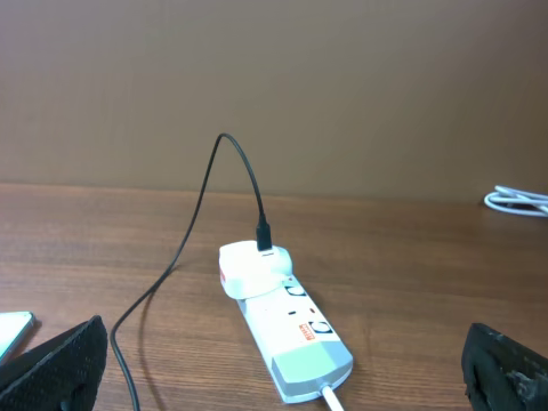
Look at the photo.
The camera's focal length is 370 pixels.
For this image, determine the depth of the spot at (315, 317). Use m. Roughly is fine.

About 0.33 m

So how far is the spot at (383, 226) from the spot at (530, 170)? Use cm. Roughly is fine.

About 28 cm

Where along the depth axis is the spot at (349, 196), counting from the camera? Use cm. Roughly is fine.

About 64 cm

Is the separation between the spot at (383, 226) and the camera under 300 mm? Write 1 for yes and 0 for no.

0

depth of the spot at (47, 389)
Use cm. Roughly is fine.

About 7 cm

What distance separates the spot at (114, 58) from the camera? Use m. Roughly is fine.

About 0.57 m

